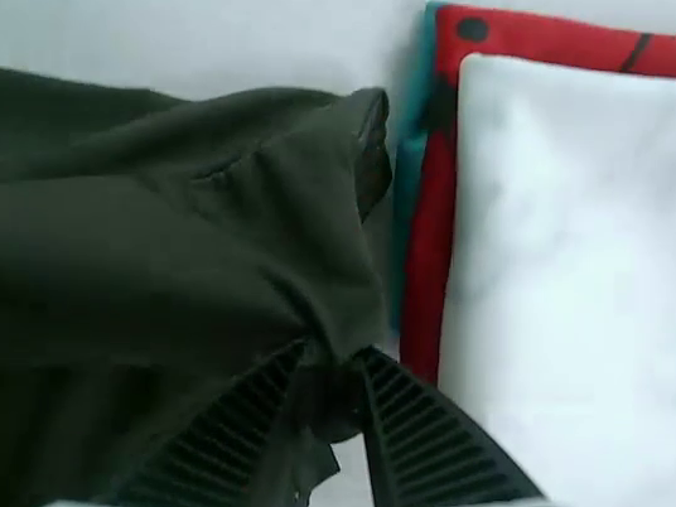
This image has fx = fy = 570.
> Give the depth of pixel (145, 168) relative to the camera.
approximately 0.186 m
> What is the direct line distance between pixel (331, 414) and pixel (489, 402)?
approximately 0.046 m
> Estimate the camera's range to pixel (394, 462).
approximately 0.091 m
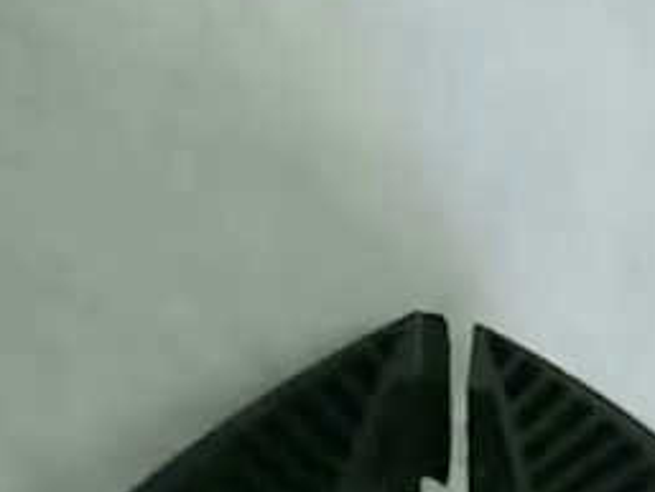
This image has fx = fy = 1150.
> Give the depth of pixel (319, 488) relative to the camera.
approximately 0.103 m
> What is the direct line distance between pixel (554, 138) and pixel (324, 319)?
approximately 0.032 m
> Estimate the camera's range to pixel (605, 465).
approximately 0.102 m
